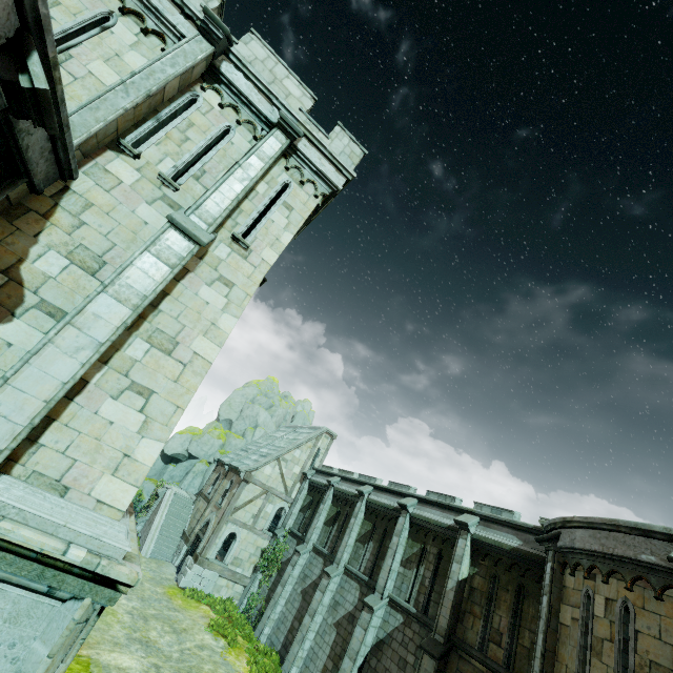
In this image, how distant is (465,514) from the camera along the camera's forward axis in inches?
581

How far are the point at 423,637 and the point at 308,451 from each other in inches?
610

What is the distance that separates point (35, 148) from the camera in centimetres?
535

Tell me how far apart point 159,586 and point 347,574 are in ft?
37.7

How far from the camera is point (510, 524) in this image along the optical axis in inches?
521

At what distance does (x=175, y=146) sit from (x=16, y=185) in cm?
329

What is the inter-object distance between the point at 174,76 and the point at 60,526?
8957 mm

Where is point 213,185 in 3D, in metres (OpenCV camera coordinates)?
(-2.82, -3.47, 7.73)

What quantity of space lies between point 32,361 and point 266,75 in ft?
29.8

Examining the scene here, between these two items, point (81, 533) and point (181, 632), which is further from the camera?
point (181, 632)

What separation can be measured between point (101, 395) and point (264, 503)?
867 inches

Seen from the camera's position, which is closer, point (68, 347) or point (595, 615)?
point (68, 347)

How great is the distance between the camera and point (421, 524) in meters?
16.4

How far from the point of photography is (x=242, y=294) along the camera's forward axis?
25.8ft

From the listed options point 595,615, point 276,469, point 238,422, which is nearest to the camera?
point 595,615

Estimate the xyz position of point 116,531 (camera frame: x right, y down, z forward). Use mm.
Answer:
(-3534, 3129, 5398)

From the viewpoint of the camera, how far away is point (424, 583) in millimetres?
14633

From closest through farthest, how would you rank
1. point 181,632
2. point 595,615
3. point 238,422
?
point 595,615
point 181,632
point 238,422

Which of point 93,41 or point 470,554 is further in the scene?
point 470,554

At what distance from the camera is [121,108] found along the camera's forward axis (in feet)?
22.1

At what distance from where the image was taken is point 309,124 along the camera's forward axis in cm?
978

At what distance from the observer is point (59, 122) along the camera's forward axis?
206 inches

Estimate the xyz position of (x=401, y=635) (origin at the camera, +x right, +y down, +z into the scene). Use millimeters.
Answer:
(2668, 12343, 13883)
